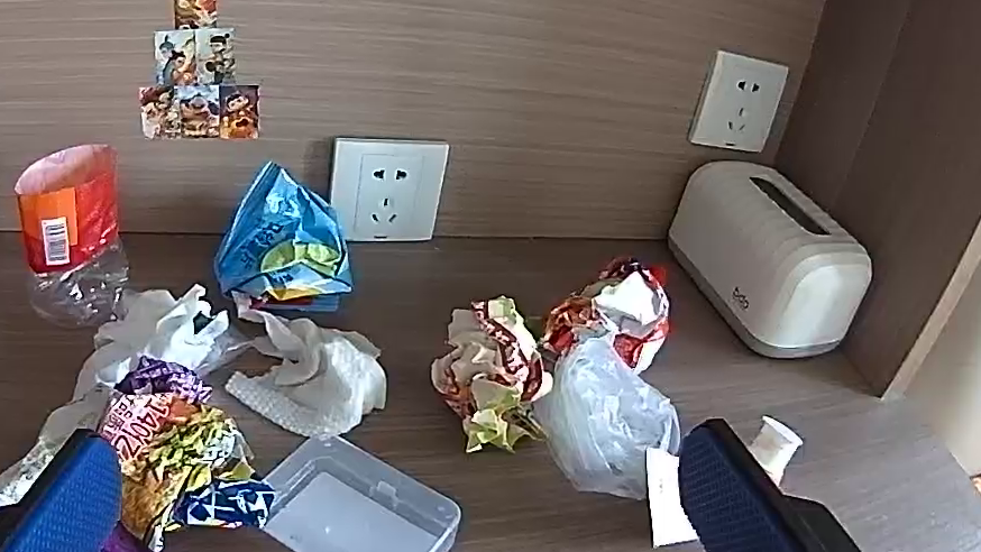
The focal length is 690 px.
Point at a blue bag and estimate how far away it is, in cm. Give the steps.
Pixel: (283, 239)
Edge pixels: (232, 219), (352, 286)
Size in pixels = sqrt((352 - 232)^2 + (286 - 219)^2) = 137 px
True size: about 8.9 cm
Distance from the camera = focal length * true size / size in pixels = 690 * 8.9 / 137 = 44.8 cm
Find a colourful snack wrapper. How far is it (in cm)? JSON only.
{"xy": [176, 475], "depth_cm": 26.1}
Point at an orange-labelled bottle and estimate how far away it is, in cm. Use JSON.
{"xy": [64, 228], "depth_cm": 37.2}
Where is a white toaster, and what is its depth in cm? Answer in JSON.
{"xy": [771, 256], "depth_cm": 45.5}
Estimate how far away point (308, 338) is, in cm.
39.8
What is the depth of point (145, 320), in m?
0.35
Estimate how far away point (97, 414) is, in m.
0.28
